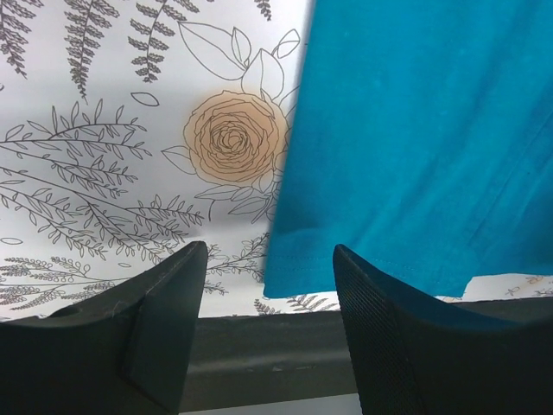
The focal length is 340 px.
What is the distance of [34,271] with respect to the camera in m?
0.16

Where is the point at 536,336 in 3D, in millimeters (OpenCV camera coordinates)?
(31, 15, 39)

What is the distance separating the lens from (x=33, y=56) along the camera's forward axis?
0.10 meters

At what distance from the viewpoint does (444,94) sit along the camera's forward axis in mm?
136

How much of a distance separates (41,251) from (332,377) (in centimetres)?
22.7

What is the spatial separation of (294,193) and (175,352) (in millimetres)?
81

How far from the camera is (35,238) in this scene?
0.15 m

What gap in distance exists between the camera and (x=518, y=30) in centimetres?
12.4

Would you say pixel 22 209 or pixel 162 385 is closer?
pixel 162 385

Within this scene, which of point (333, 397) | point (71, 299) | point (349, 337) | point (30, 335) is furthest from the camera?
point (333, 397)

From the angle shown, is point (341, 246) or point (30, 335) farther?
point (341, 246)

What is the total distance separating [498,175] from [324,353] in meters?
0.16

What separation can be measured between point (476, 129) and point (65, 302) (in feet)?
0.70

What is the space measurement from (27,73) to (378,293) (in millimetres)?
126

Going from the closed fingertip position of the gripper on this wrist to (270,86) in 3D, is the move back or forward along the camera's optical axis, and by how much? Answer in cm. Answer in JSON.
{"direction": "back", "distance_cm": 2.7}

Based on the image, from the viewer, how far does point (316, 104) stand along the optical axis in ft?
0.42

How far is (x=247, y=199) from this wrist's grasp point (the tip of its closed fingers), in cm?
2.5

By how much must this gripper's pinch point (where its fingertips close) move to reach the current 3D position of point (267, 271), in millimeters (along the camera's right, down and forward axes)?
(0, 14, 29)

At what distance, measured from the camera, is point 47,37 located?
10.2 cm

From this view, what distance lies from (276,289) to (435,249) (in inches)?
3.66

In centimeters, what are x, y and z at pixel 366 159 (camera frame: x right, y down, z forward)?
(4.3, -2.2, 14.9)

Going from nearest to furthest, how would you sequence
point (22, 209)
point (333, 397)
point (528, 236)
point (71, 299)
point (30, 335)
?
point (30, 335) < point (22, 209) < point (71, 299) < point (528, 236) < point (333, 397)

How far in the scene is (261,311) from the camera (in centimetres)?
20.4

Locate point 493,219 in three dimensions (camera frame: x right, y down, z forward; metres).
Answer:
(0.123, 0.005, 0.184)

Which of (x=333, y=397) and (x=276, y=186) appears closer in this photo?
(x=276, y=186)

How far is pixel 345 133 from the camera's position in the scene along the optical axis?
139 millimetres

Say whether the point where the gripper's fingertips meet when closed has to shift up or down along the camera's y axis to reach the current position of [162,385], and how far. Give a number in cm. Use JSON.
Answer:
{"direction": "down", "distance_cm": 3.0}
